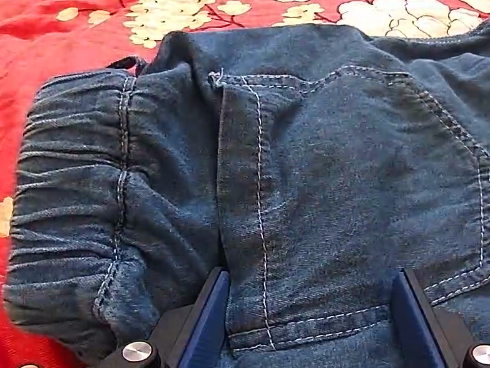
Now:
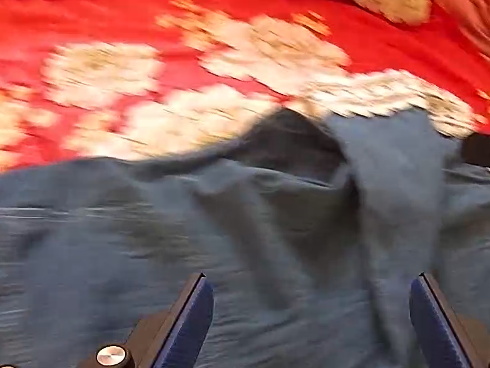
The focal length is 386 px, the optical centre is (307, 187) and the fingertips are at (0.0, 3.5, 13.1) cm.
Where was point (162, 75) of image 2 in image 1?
out of view
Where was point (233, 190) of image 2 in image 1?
out of view
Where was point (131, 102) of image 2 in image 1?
out of view
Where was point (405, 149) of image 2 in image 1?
out of view
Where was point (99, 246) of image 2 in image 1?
[370, 113]
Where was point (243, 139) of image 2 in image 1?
[480, 36]
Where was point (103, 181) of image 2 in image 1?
[354, 50]
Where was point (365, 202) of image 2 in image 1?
out of view
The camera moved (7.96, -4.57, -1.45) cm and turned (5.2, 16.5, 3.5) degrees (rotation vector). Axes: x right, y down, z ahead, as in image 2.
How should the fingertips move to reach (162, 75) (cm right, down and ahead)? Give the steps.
Same point in image 1: out of view, so can't triangulate
Depth by eye ≈ 31.8 cm
Right of the camera ≈ -13.0 cm
Down from the camera ≈ -10.0 cm
From the fingertips = (right, down, depth) - fingertips = (-13.0, -10.0, 31.8) - (0.0, 3.5, 13.1) = (-13.0, -13.5, 18.7) cm
Between the fingers? no
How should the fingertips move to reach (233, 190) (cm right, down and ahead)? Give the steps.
Same point in image 1: out of view, so can't triangulate
Depth by eye ≈ 22.1 cm
Right of the camera = (x - centre x) * depth / focal length = (233 - 307) * 22.1 / 386 = -4.2 cm
Down from the camera = (y - centre y) * depth / focal length = (190 - 187) * 22.1 / 386 = 0.2 cm
From the fingertips = (right, down, depth) - fingertips = (-4.2, 0.2, 22.1) - (0.0, 3.5, 13.1) = (-4.2, -3.3, 9.0) cm
Between the fingers? no
